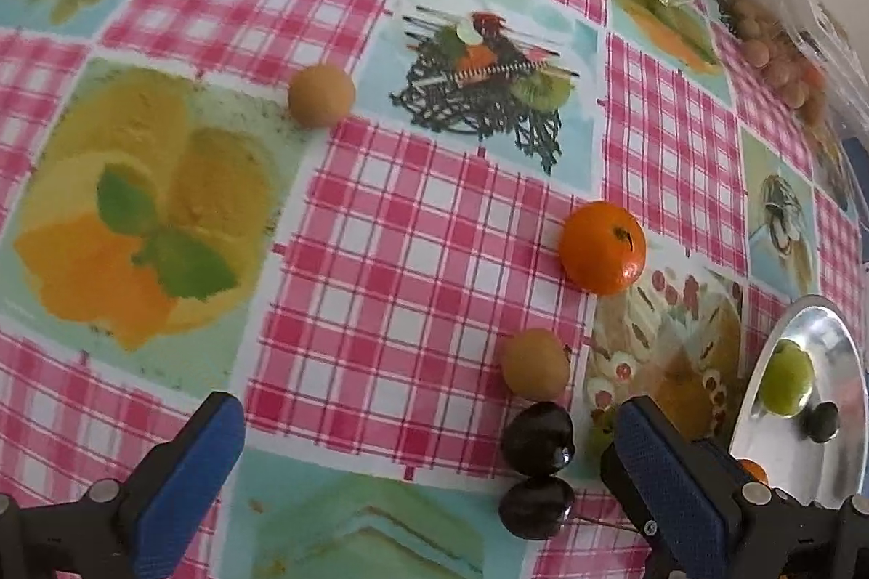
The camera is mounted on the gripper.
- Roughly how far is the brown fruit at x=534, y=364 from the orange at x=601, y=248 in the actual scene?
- approximately 51 millimetres
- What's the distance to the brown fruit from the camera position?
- approximately 150 millimetres
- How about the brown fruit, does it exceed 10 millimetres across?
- yes
